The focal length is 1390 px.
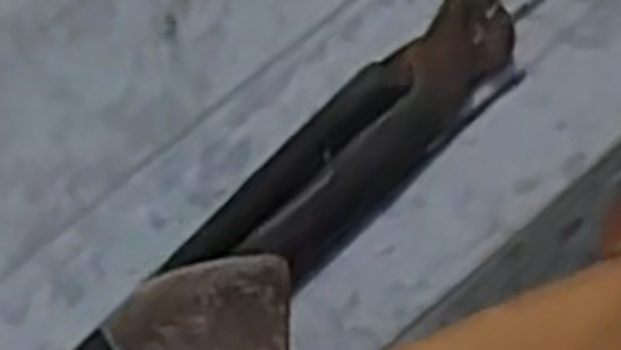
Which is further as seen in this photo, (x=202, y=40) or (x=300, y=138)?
(x=202, y=40)

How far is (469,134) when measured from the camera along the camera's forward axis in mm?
578

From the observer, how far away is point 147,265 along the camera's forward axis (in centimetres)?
56.7

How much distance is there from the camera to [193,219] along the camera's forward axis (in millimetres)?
569

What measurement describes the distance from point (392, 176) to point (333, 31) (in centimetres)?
6.7

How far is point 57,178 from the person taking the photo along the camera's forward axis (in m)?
0.647

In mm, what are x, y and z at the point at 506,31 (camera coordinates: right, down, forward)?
(83, -60, 587)

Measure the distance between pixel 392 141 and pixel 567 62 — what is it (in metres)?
0.085

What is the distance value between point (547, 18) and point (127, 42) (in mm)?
199

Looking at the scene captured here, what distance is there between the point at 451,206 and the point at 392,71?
2.42 inches

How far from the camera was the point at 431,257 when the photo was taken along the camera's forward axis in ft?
1.833

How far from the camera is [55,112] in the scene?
2.153 ft

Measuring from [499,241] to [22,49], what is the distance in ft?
0.838

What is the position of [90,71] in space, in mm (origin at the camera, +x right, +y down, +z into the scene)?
(-102, -48, 662)

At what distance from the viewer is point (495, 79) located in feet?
1.943

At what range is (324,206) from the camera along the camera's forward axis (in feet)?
1.849

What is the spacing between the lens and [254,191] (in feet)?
1.859

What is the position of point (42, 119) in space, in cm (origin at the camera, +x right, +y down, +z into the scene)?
(-12.3, -2.5, 65.6)

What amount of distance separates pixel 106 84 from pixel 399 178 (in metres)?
0.162
